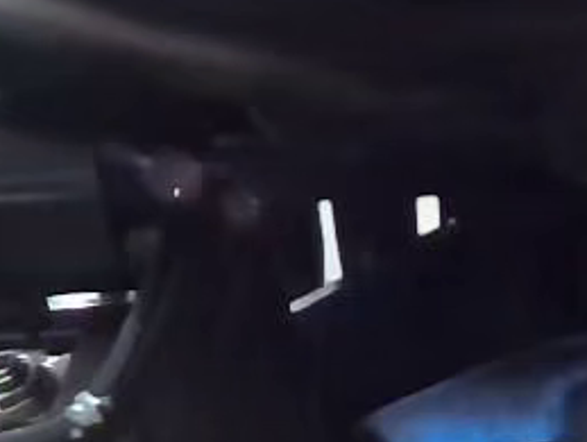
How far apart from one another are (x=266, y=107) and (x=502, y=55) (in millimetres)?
20

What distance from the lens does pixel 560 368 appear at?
89 mm

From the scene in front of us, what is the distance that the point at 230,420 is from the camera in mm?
66

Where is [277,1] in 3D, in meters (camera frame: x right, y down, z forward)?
(-0.001, -0.016, 0.054)

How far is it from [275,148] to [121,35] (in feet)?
0.053

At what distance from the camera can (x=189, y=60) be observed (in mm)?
57

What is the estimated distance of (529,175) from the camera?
79mm

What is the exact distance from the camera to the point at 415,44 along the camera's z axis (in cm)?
5.5

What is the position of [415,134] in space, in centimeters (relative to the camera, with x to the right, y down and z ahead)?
(1.1, -0.8, 6.2)

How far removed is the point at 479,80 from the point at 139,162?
31 millimetres

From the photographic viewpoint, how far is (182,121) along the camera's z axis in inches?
2.44

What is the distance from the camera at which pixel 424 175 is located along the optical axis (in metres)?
0.077

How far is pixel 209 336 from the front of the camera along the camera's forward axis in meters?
0.065

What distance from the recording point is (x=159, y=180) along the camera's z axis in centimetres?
6.5

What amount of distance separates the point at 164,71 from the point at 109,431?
3.0 cm

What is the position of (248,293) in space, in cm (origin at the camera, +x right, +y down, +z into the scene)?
(-0.5, 0.7, 7.0)
